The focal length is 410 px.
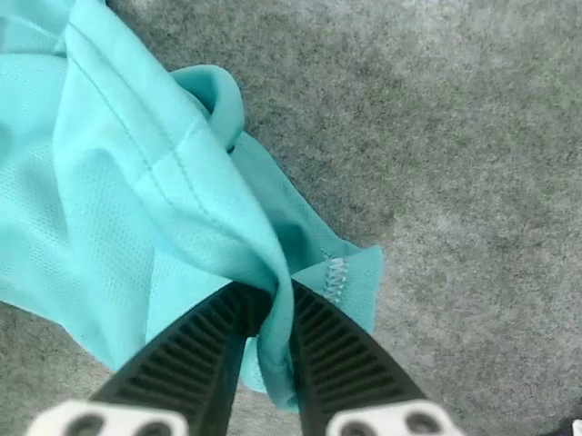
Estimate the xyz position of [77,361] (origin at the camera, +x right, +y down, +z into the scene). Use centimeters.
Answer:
(-12.7, 8.2, 23.5)

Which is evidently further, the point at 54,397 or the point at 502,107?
the point at 54,397

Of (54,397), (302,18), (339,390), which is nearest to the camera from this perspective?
(339,390)

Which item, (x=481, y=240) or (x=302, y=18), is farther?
(x=481, y=240)

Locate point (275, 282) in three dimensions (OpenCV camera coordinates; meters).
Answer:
(-0.008, 0.020, 0.131)

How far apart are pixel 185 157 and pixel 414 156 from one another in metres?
0.121

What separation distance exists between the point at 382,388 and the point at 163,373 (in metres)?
0.046

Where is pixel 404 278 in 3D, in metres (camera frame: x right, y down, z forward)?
(0.057, 0.033, 0.222)

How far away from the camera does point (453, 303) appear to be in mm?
226

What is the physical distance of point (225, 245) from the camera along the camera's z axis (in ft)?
0.437

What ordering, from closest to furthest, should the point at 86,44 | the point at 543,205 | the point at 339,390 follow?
the point at 339,390 → the point at 86,44 → the point at 543,205

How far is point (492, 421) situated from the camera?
0.805 ft

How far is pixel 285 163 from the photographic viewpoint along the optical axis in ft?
0.679

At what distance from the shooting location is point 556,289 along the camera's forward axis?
0.223 meters

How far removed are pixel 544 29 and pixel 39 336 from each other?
0.305m

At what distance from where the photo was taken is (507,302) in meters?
0.224

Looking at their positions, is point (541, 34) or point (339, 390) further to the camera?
point (541, 34)

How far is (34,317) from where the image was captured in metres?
0.228

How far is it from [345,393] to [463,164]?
0.511ft

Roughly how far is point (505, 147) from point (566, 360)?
13.0cm

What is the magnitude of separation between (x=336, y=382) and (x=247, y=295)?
0.140ft

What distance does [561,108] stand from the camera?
0.199 m

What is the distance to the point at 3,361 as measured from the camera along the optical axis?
0.235 m
